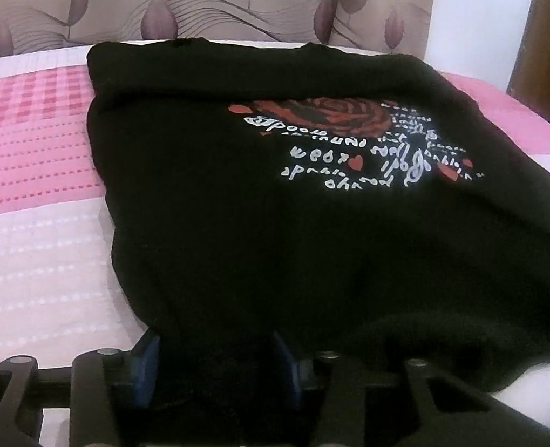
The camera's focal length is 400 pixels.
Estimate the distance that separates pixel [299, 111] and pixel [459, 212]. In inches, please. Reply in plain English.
The distance is about 6.8 in.
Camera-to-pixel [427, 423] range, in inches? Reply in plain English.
I'd say 2.7 in.
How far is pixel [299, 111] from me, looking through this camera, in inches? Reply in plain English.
Approximately 14.3 in.
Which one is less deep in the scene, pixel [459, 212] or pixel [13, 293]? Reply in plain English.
It's pixel [13, 293].
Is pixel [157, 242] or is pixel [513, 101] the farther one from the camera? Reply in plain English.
Looks like pixel [513, 101].
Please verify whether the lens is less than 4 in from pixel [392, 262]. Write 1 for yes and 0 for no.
0
